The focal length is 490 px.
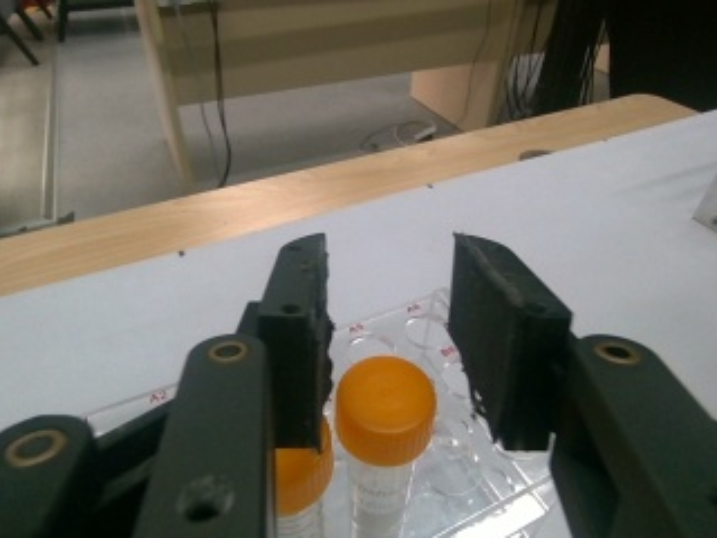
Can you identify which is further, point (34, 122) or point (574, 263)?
point (34, 122)

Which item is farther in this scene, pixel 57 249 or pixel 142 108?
pixel 142 108

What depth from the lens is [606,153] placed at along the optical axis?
45.0 centimetres

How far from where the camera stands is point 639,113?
1.874 ft

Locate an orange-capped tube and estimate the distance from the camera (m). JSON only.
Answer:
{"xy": [382, 440], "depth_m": 0.092}

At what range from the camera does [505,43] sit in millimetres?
1648

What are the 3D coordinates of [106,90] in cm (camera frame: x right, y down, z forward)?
(-126.1, -89.1, 237.3)

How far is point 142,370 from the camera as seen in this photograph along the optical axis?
24.8cm

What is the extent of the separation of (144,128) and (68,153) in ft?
1.055

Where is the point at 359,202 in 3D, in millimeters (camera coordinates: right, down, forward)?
(1, -56, 413)

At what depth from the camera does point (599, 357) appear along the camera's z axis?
0.072 meters

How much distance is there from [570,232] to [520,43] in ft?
5.182

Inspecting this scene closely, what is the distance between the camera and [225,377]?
64mm

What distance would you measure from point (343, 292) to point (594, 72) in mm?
1519

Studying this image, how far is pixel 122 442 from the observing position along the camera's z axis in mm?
62

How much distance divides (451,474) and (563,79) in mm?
1479

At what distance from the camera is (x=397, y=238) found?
0.342 meters

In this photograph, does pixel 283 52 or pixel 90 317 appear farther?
pixel 283 52
